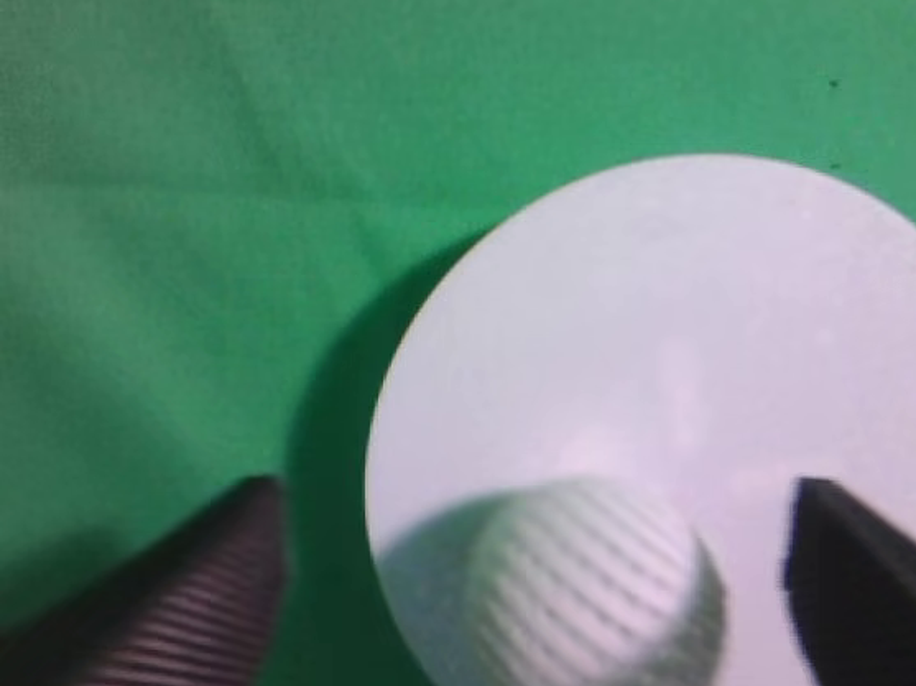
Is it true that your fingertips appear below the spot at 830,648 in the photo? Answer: No.
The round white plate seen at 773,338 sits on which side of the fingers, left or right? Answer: Right.
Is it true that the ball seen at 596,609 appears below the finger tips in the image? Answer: Yes.
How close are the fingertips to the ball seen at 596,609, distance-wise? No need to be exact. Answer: About 2 centimeters.
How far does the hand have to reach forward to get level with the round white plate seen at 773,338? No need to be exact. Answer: About 4 centimeters.
